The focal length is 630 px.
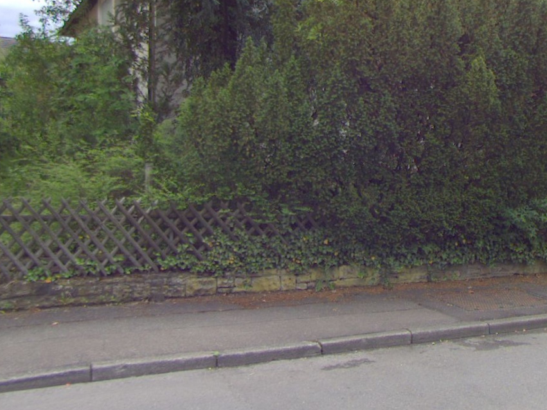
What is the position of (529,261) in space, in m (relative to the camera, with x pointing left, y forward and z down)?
(-3.94, 9.49, 0.84)

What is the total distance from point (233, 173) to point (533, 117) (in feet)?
13.1

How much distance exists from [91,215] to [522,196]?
6.11m

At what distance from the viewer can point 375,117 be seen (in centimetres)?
740

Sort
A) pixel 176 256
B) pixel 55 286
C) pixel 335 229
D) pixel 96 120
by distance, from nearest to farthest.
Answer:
pixel 55 286 → pixel 176 256 → pixel 335 229 → pixel 96 120

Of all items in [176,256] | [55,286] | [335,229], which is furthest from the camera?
[335,229]

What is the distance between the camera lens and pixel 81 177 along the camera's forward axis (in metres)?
7.60

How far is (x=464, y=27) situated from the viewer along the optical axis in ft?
25.8

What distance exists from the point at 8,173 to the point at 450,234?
7.16m

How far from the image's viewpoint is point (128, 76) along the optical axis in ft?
34.7

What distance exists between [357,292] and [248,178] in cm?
185

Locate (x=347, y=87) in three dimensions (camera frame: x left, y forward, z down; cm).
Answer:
(-89, 746, -134)

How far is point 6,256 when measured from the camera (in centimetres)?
671

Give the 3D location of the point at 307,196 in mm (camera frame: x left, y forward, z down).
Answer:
(-434, 7879, -102)

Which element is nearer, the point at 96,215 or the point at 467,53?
the point at 96,215

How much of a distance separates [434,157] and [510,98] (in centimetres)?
126

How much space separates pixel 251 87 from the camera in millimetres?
7423

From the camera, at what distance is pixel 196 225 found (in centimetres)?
757

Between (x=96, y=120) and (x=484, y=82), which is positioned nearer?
(x=484, y=82)

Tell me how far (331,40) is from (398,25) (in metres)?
0.81

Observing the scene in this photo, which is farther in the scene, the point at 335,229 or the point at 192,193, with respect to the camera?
the point at 335,229

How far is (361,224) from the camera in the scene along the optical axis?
8.17 meters

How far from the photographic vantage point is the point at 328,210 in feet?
26.5
